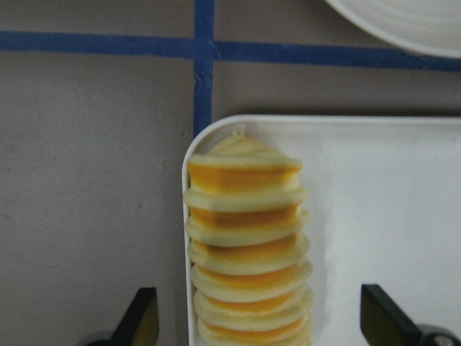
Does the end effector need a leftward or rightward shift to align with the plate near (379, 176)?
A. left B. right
B.
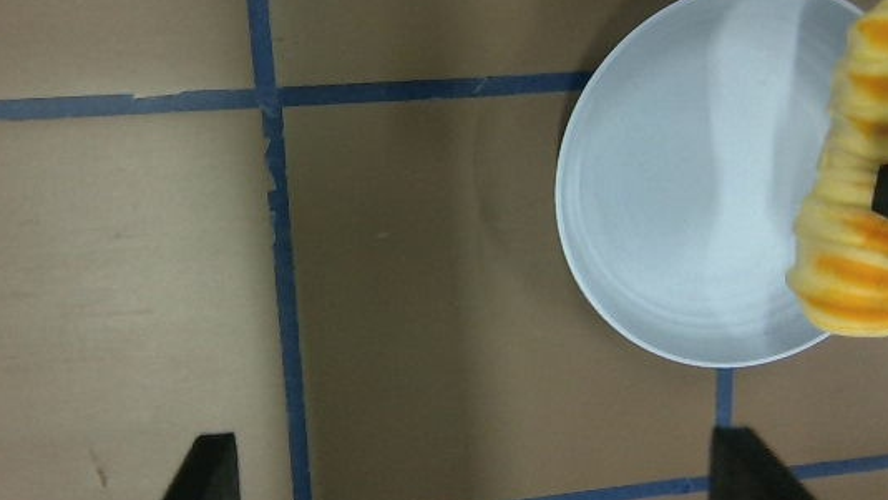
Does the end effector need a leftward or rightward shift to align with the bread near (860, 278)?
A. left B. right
B.
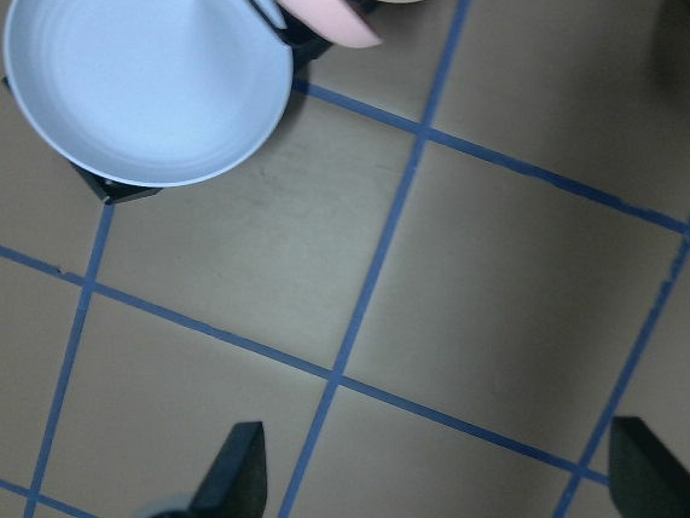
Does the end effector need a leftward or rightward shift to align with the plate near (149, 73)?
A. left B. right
A.
